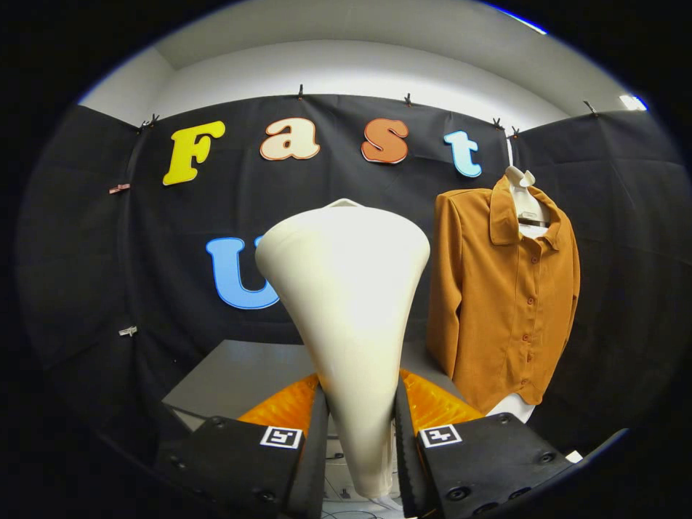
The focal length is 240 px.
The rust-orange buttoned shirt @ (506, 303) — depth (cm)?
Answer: 40.1
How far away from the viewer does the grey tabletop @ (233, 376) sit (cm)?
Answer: 39.7
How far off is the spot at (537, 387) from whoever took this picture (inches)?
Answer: 14.9
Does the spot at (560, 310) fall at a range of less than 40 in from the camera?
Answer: yes
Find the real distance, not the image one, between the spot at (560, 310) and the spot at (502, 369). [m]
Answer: 0.224
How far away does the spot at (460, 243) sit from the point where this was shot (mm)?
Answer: 400
